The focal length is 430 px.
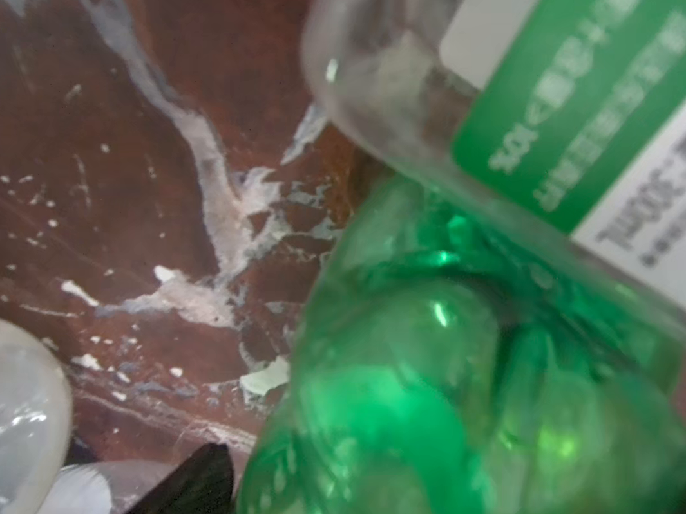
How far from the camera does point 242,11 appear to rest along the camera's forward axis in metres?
0.085

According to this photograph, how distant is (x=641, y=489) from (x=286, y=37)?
0.096 metres

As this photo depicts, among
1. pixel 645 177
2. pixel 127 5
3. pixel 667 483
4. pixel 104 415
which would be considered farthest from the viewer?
pixel 104 415

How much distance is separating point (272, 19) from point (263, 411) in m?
0.113

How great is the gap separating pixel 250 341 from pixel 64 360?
0.066 metres

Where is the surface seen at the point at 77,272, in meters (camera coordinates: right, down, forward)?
(-0.070, 0.003, 0.138)

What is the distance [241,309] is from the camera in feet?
0.427

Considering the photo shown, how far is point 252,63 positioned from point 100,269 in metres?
0.075

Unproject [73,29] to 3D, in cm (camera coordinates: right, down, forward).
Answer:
(-5.2, -4.3, 9.7)

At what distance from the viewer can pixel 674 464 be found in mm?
66

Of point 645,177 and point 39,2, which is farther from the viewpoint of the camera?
point 39,2

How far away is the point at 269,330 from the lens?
132mm

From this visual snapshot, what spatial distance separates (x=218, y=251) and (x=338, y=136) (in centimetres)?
4.6

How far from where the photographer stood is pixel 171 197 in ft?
0.376

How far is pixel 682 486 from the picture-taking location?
7.2 cm

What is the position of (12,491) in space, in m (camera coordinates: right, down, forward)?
(-0.083, 0.056, 0.141)

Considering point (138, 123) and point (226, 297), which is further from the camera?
point (226, 297)

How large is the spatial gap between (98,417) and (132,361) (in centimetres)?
3.7

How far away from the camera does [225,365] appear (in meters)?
0.145

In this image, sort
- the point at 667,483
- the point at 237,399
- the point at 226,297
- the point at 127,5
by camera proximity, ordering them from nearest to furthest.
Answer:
the point at 667,483, the point at 127,5, the point at 226,297, the point at 237,399

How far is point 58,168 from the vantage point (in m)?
0.119

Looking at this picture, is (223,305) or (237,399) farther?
(237,399)

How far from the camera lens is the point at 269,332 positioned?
0.435ft
